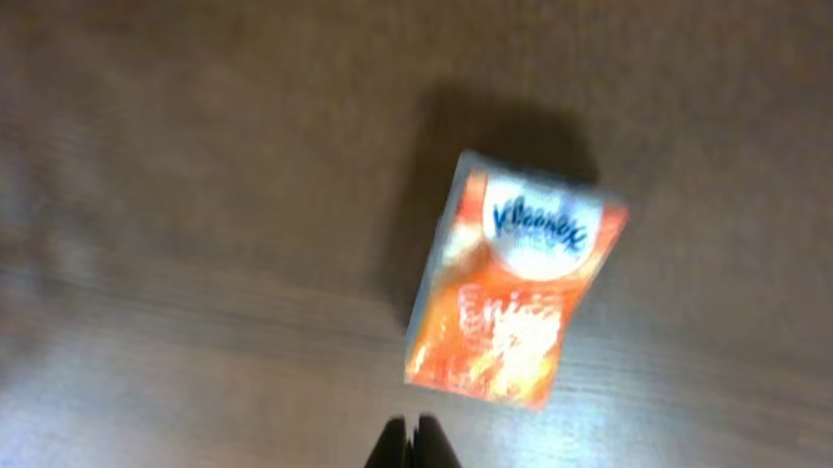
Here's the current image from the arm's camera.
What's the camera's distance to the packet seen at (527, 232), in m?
0.141 metres or so.

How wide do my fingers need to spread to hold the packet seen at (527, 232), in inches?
Something like 1.8 inches.

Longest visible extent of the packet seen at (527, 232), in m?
I'd guess 0.075 metres.

